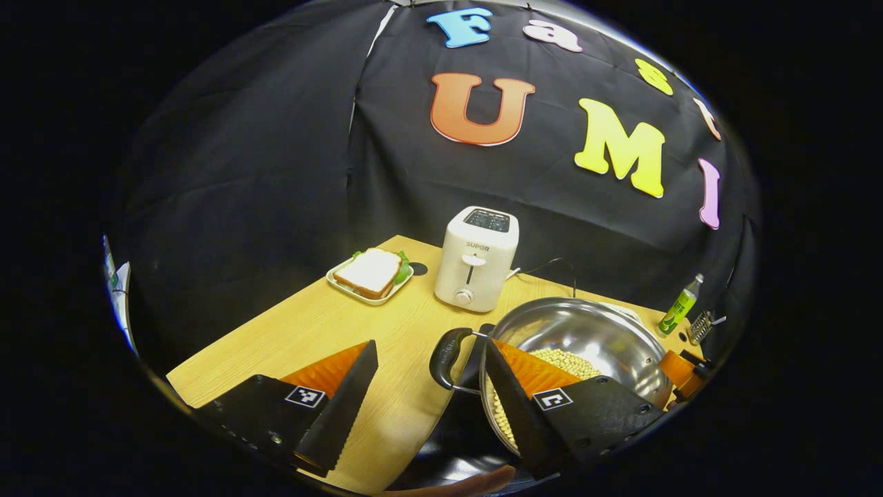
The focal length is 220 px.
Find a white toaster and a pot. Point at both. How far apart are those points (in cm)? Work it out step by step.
White toaster: at (483, 228), depth ≈ 34.5 cm
Pot: at (574, 325), depth ≈ 26.3 cm
Offset in the image plane ≈ 21.0 cm
Depth offset = 34.5 - 26.3 = 8.2 cm
Total distance = sqrt(offset in the image plane^2 + depth offset^2) = sqrt(21.0^2 + 8.2^2) = 22.5 cm
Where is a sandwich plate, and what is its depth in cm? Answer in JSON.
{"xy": [345, 288], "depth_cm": 35.9}
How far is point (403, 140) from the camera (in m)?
0.57
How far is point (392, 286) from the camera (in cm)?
37.3
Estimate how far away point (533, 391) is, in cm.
7.4
